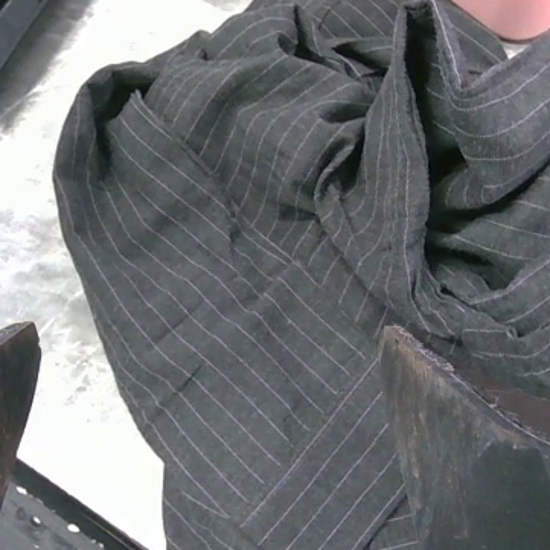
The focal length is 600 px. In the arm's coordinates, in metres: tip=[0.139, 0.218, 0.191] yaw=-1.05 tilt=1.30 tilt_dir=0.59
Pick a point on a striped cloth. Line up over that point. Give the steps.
Striped cloth: at (337, 209)
Going straight down, the gripper lands at: (292, 431)
Offset right in the picture ≈ 0.030 m
Offset up in the picture ≈ 0.106 m
Picture right, in the arm's axes = (cos(yaw), sin(yaw)) = (cos(-1.05), sin(-1.05)) = (0.498, -0.867)
Picture up, in the arm's axes = (-sin(yaw), cos(yaw)) = (0.867, 0.498)
Move = offset right × picture right + offset up × picture up = 0.030 × (0.498, -0.867) + 0.106 × (0.867, 0.498) = (0.107, 0.027) m
Goal = tip + move = (0.139, 0.218) + (0.107, 0.027) = (0.246, 0.245) m
Length of the move = √(0.107² + 0.027²) = 0.110 m
Lined up already (within 0.02 m)? 0.110 ≥ 0.02, so no
